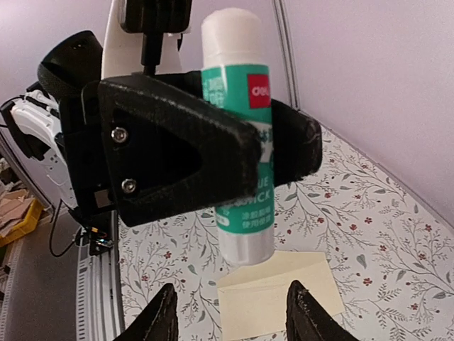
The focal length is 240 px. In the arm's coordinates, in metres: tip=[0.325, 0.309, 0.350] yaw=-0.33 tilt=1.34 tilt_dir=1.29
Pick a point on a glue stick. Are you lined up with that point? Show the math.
Glue stick: at (235, 78)
Going straight down, the gripper lands: below the image
Gap right in the image ~ 0.021 m
Gap up in the image ~ 0.020 m
Image right, in the arm's axes = (cos(yaw), sin(yaw)) = (cos(-0.33), sin(-0.33)) = (0.946, -0.324)
Image up, in the arm's axes = (-sin(yaw), cos(yaw)) = (0.324, 0.946)
Move = gap right * image right + gap up * image up = 0.021 * (0.946, -0.324) + 0.020 * (0.324, 0.946) = (0.026, 0.012) m
New position = tip + move = (0.325, 0.309) + (0.026, 0.012) = (0.351, 0.321) m
Distance to move = sqrt(0.026**2 + 0.012**2) = 0.029 m
Lined up (within 0.02 m)? 0.029 >= 0.02, so no
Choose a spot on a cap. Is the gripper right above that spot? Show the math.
Cap: at (230, 30)
Going straight down, the gripper lands: below the image
Gap right in the image ~ 0.023 m
Gap up in the image ~ 0.026 m
Image right, in the arm's axes = (cos(yaw), sin(yaw)) = (cos(-0.33), sin(-0.33)) = (0.946, -0.324)
Image up, in the arm's axes = (-sin(yaw), cos(yaw)) = (0.324, 0.946)
Move = gap right * image right + gap up * image up = 0.023 * (0.946, -0.324) + 0.026 * (0.324, 0.946) = (0.030, 0.017) m
New position = tip + move = (0.325, 0.309) + (0.030, 0.017) = (0.355, 0.326) m
Distance to move = sqrt(0.030**2 + 0.017**2) = 0.034 m
Lined up (within 0.02 m)? 0.034 >= 0.02, so no
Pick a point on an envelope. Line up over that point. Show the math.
Envelope: at (252, 293)
Going straight down, the gripper lands: below the image
Gap right in the image ~ -0.037 m
Gap up in the image ~ 0.134 m
Image right, in the arm's axes = (cos(yaw), sin(yaw)) = (cos(-0.33), sin(-0.33)) = (0.946, -0.324)
Image up, in the arm's axes = (-sin(yaw), cos(yaw)) = (0.324, 0.946)
Move = gap right * image right + gap up * image up = -0.037 * (0.946, -0.324) + 0.134 * (0.324, 0.946) = (0.008, 0.139) m
New position = tip + move = (0.325, 0.309) + (0.008, 0.139) = (0.333, 0.448) m
Distance to move = sqrt(0.008**2 + 0.139**2) = 0.139 m
Lined up before the move (within 0.02 m)? 0.139 >= 0.02, so no
